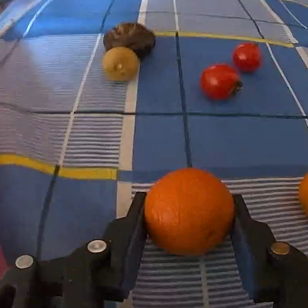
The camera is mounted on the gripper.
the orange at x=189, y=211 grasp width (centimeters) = 3.7
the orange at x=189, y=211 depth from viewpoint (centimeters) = 8.9
